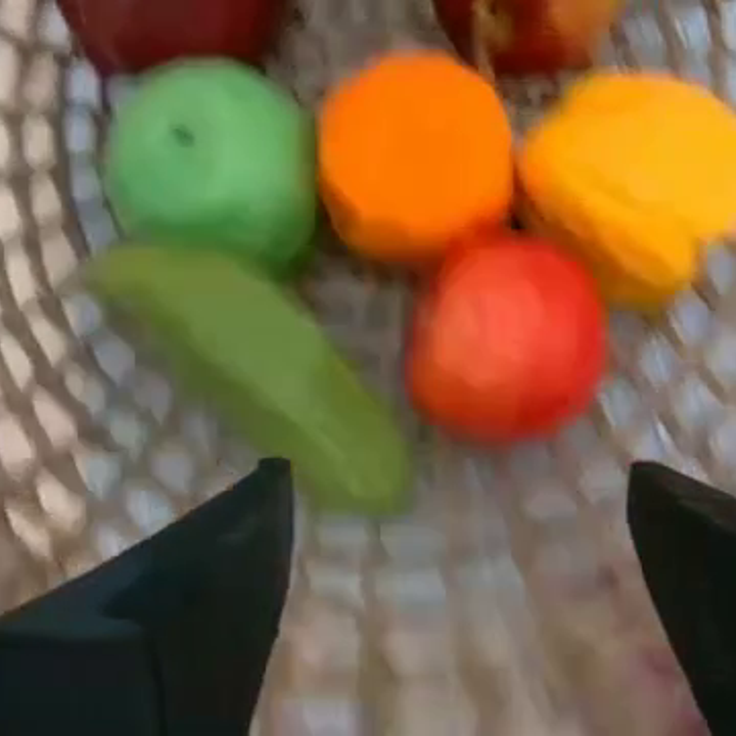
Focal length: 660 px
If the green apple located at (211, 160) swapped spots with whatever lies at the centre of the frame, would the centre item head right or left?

Left

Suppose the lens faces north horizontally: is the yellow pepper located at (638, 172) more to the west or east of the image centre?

East

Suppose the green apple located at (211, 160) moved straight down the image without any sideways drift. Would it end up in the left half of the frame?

Yes

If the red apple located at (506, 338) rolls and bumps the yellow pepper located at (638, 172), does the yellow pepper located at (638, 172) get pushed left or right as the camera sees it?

Right

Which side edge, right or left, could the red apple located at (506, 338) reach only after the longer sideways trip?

Left

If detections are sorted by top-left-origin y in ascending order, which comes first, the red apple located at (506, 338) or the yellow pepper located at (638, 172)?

The yellow pepper

